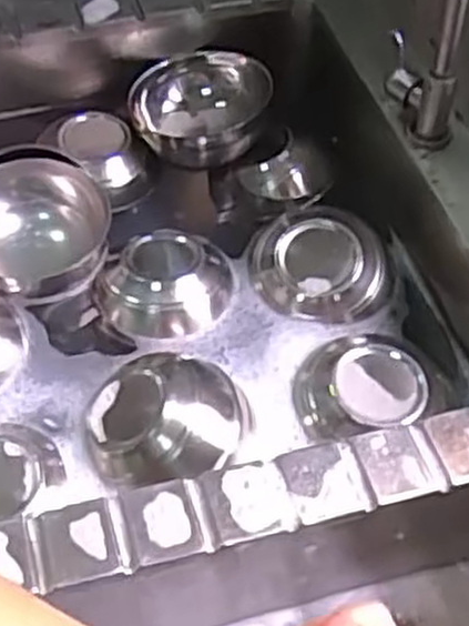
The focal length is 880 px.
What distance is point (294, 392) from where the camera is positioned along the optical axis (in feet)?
2.530

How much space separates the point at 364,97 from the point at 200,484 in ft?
1.626

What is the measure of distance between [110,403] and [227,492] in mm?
169

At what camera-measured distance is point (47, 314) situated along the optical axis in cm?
87.4

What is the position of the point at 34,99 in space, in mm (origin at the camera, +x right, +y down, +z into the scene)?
(-228, -244, 985)

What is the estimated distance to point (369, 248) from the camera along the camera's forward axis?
832 mm

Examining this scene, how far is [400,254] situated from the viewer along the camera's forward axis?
0.878 m

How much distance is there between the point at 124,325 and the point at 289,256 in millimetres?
165

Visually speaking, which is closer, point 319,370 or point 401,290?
point 319,370

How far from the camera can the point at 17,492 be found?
68.3cm

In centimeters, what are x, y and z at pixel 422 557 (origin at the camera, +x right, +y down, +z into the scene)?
(15.8, 20.7, 76.6)

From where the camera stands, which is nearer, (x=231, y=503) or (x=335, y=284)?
(x=231, y=503)

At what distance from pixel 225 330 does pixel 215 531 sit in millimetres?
256

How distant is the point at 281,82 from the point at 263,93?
52 mm

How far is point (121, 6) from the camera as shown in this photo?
35.89 inches

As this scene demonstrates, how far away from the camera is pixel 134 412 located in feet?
2.368

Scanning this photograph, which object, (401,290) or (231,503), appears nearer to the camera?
(231,503)

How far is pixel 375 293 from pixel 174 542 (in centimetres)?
35.3

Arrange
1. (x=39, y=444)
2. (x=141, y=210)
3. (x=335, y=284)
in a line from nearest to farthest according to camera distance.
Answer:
(x=39, y=444)
(x=335, y=284)
(x=141, y=210)

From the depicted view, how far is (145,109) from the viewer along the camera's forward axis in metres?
0.909

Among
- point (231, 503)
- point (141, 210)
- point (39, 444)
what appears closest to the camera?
point (231, 503)

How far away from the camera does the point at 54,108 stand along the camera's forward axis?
3.200ft

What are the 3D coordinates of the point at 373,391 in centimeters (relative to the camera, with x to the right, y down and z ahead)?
(11.4, 6.4, 74.0)
